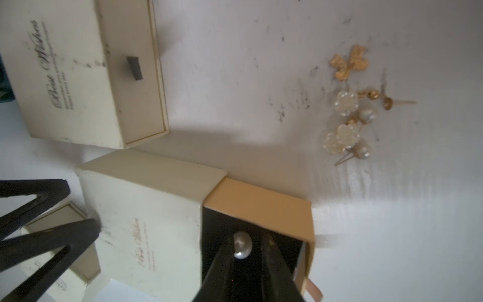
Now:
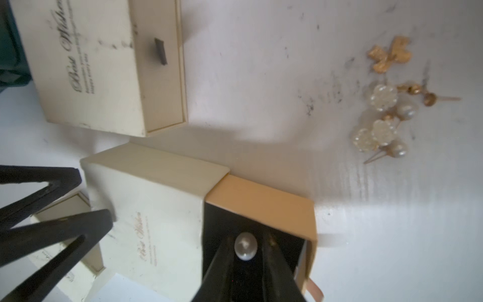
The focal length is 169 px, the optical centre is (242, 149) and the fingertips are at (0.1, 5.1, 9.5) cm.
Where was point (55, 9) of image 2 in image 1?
[32, 32]
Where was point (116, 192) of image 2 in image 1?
[113, 199]
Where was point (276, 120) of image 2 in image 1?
[252, 127]
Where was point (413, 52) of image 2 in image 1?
[369, 61]
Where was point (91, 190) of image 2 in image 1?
[87, 198]
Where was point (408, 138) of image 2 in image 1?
[372, 140]
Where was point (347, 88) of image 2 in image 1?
[314, 95]
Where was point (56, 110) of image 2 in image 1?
[39, 126]
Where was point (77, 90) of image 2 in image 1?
[57, 107]
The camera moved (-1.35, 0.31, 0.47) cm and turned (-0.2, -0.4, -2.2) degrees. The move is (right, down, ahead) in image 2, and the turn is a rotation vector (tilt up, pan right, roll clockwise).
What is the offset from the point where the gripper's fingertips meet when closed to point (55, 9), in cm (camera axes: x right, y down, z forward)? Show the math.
Same point in image 1: (32, 32)
Lens distortion: small
Without the rotation = (32, 32) rotated by (0.2, 0.4, 2.2) degrees = (39, 24)
Disparity in x = 39 - 55 = -16 px
Pixels from centre = 39 - 242 = -203 px
Depth = (focal length · move right - pixels from centre · move ahead) / disparity = (169 · (-1.35) - (-203) · 0.47) / (-16) = (-228.15 - (-95.41)) / (-16) = -132.74 / (-16) = 8.3 cm
Right of the camera ≈ -9.2 cm
Down from the camera ≈ -6.4 cm
Offset = (right, down, depth) - fingertips = (-9.2, -6.4, 8.3) - (0.1, 5.1, 9.5) = (-9.3, -11.5, -1.2) cm
Is that point where the fingertips would close? no
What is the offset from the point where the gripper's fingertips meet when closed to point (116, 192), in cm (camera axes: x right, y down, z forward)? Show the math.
Same point in image 1: (113, 199)
Lens distortion: small
Without the rotation = (113, 199) rotated by (0.2, 0.4, 2.2) degrees = (113, 193)
Disparity in x = 113 - 116 = -3 px, too small to triangulate
Estimated depth ≈ 11.0 cm
Right of the camera ≈ -8.2 cm
Down from the camera ≈ 2.6 cm
Offset = (right, down, depth) - fingertips = (-8.2, 2.6, 11.0) - (0.1, 5.1, 9.5) = (-8.3, -2.5, 1.5) cm
Is that point where the fingertips would close? no
